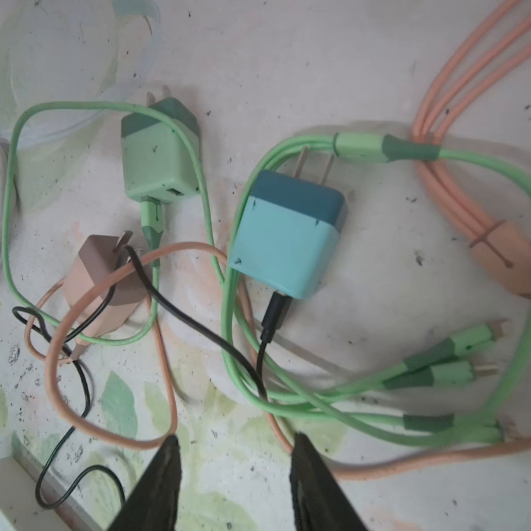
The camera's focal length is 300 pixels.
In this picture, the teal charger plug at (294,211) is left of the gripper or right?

right

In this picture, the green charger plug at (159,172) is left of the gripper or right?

left

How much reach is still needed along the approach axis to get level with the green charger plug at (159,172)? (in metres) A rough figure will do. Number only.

0.11

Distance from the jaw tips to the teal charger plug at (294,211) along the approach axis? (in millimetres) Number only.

63

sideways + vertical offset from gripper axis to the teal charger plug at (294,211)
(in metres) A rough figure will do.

0.03 to the right; 0.06 up

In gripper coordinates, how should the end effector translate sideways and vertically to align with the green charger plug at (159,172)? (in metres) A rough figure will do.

0.04 to the left; 0.06 up

